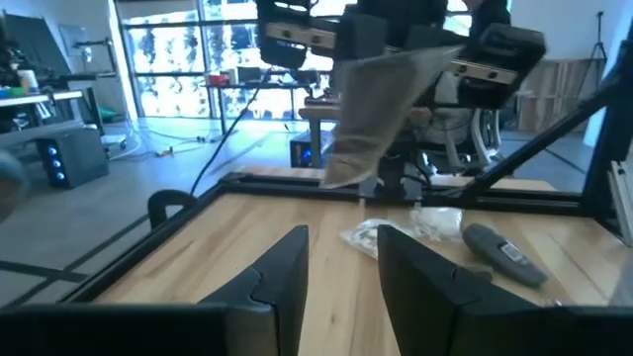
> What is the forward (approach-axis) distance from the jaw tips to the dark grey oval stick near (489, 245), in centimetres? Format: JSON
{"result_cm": 28.6}
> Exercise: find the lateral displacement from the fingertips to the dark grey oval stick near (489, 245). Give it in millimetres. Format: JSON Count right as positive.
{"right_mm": 224}
